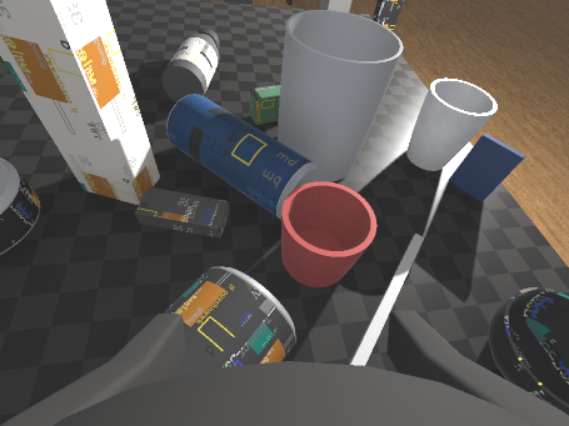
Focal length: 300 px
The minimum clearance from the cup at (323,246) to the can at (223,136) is 6 mm.
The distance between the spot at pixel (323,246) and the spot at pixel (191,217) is 106 mm.
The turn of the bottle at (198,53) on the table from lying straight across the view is 85 degrees.
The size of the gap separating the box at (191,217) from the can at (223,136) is 13 mm.
